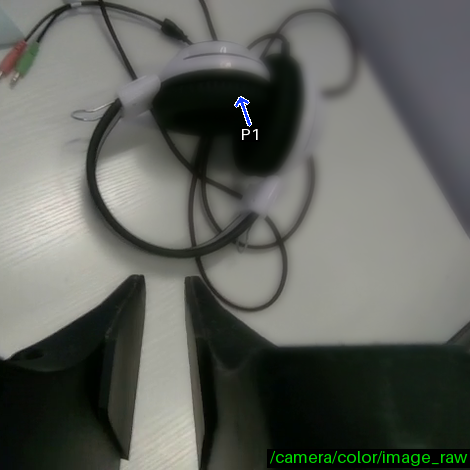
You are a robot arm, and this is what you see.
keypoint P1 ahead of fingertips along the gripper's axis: 18 cm
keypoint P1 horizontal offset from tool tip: 5 cm to the right
